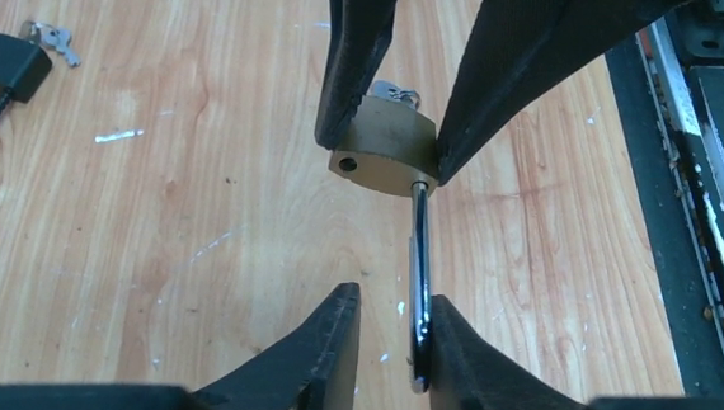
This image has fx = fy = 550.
Who is nearer to the camera, the brass padlock located at (x=388, y=151) or point (x=140, y=296)? the brass padlock located at (x=388, y=151)
Checking: how far is the steel shackle located at (x=418, y=265) from my camera right now? In cm, please. about 13.9 cm
which one closer to camera, point (x=178, y=212) or point (x=365, y=64)? point (x=365, y=64)
